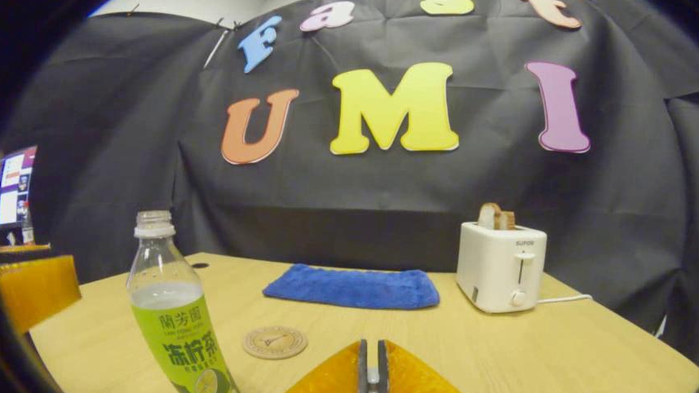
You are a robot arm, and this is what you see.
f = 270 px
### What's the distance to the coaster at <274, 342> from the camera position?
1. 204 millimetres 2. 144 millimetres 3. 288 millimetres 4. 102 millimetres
3

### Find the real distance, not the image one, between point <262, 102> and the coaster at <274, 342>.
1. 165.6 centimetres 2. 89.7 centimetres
2

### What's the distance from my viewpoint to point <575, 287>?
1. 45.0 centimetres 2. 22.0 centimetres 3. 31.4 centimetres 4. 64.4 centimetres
1

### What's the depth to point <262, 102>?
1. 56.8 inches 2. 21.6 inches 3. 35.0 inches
3

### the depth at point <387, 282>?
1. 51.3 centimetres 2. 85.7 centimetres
1

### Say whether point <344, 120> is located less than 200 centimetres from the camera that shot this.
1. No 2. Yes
2

